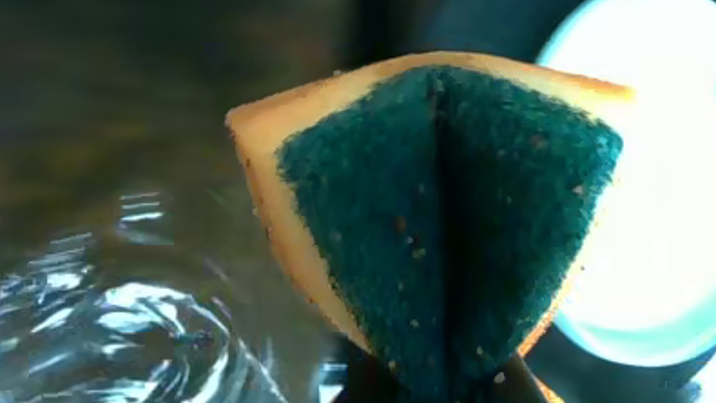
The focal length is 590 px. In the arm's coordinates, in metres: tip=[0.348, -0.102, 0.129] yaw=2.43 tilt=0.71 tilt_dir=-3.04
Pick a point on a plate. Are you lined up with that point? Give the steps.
Plate: at (671, 173)
Spot straight below the gripper: (246, 239)
Error right in the image ≈ 0.224 m
Error up in the image ≈ 0.023 m
Image right, in the arm's axes = (cos(yaw), sin(yaw)) = (cos(2.43), sin(2.43)) = (-0.757, 0.653)
Image up, in the arm's axes = (-sin(yaw), cos(yaw)) = (-0.653, -0.757)
Move = error right × image right + error up × image up = 0.224 × (-0.757, 0.653) + 0.023 × (-0.653, -0.757) = (-0.185, 0.129) m
Goal = tip + move = (0.348, -0.102) + (-0.185, 0.129) = (0.163, 0.027) m
Distance to move = √((-0.185)² + 0.129²) = 0.226 m
Lined up (within 0.02 m)? 0.226 ≥ 0.02, so no
